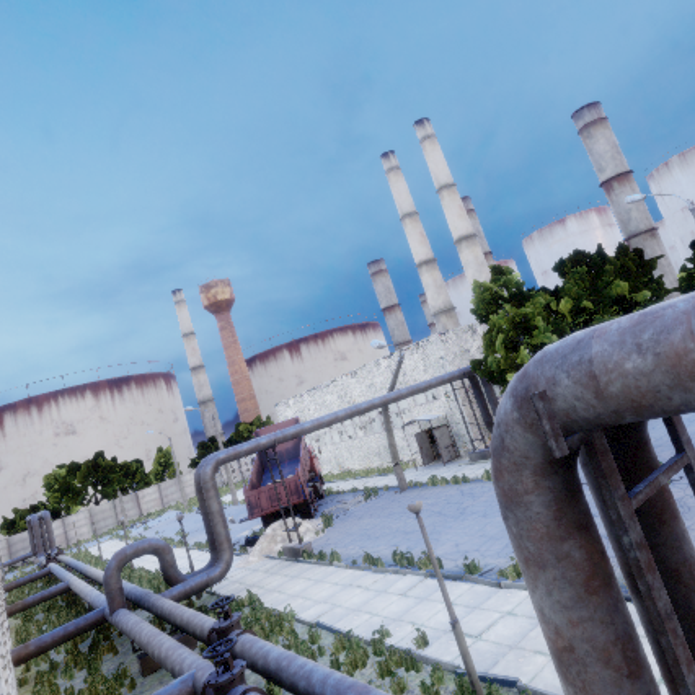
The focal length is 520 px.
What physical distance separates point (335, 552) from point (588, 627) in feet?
61.8

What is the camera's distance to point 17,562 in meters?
67.2

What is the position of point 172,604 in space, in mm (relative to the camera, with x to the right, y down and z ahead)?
(-5473, 8094, 18378)

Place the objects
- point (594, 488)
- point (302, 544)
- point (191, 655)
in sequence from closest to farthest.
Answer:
point (594, 488) → point (191, 655) → point (302, 544)

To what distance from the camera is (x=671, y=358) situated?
2.42 meters

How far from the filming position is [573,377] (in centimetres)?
290

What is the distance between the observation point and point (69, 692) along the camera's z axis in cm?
1767

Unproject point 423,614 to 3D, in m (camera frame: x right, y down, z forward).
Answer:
(1.99, 6.56, 13.72)

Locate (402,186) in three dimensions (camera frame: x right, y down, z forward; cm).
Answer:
(686, -1965, 6124)

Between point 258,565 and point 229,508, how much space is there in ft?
94.5

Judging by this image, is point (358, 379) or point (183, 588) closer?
point (183, 588)

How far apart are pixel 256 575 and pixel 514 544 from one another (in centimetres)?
2227

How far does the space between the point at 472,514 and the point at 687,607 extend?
17580 mm

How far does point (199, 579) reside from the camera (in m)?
21.1

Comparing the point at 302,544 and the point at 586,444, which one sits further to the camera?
the point at 302,544

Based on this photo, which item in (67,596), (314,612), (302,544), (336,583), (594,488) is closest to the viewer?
(594,488)

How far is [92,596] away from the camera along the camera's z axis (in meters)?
25.3

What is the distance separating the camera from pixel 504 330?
89.6 feet

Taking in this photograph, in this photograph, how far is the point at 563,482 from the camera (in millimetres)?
3369

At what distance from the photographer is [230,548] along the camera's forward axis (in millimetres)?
21913

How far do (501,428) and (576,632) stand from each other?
4.24 ft

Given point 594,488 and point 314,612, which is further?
point 314,612

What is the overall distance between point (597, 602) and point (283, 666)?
9056 mm
